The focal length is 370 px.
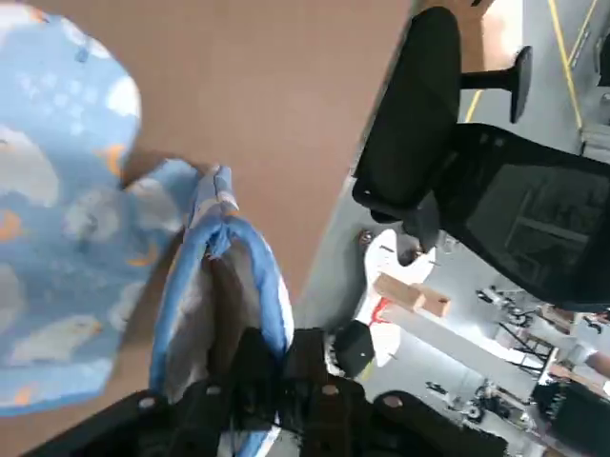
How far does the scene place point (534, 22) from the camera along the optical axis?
257.5 centimetres

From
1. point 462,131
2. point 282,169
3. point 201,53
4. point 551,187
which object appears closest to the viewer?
point 201,53

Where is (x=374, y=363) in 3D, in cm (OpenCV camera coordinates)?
(44.7, 88.6, 248.7)

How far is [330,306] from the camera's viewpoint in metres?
1.895

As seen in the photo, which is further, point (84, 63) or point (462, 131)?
point (462, 131)

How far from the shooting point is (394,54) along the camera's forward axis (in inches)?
17.35

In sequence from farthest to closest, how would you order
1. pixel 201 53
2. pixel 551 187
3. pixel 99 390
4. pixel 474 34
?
1. pixel 474 34
2. pixel 551 187
3. pixel 99 390
4. pixel 201 53

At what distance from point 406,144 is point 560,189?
48.6 cm

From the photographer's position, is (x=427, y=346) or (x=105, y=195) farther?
(x=427, y=346)

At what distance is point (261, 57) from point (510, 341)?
238.76 inches

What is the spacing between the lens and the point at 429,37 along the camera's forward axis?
98.1cm

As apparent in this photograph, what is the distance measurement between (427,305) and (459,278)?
53.27 inches

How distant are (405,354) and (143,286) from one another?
287.5 centimetres

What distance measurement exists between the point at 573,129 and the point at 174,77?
5.297 metres

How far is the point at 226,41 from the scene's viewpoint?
0.961 feet

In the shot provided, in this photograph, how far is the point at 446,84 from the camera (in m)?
1.120

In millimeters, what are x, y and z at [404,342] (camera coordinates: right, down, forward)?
(729, 830, 2774)

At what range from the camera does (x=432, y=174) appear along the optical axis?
125.3 centimetres

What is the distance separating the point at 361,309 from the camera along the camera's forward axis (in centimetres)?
192.0

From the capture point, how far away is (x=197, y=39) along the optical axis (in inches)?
10.90

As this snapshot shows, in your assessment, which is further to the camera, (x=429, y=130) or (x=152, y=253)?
(x=429, y=130)

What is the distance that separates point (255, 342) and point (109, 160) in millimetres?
185

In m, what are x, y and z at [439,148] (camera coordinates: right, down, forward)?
(0.441, -0.283, 1.229)
